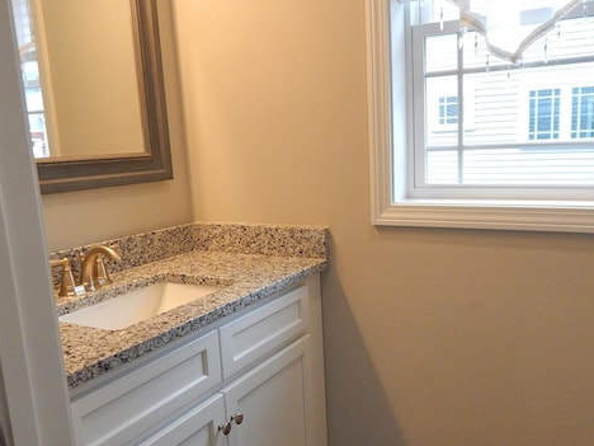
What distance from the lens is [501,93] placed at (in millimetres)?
1563

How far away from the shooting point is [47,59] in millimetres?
1599

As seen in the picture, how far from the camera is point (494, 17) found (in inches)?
56.8

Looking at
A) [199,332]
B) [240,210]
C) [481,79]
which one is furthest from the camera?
[240,210]

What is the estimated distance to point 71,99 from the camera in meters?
1.65

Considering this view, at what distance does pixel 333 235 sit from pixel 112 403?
873 mm

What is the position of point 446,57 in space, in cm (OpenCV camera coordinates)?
(44, -49, 163)

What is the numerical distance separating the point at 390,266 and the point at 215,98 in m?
0.81

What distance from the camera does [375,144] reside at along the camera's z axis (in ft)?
5.34

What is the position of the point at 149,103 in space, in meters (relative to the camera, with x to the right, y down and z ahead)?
(-0.48, -0.38, 1.84)

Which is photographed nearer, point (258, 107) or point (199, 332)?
point (199, 332)

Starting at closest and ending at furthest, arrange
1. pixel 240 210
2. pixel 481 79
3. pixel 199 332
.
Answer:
pixel 199 332 → pixel 481 79 → pixel 240 210

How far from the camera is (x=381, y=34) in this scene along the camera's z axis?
61.7 inches

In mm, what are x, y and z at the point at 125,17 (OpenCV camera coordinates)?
(-529, -634, 1776)

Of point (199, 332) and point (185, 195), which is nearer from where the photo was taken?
point (199, 332)

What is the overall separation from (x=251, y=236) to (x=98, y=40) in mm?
759

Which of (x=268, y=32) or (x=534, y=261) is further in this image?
(x=268, y=32)

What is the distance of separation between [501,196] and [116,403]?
1.17m

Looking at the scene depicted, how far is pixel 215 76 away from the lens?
1.88 metres

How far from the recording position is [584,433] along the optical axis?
147 centimetres

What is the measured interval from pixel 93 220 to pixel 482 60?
1.24 meters

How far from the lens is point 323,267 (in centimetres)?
175

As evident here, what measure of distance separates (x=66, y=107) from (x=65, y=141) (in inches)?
3.9
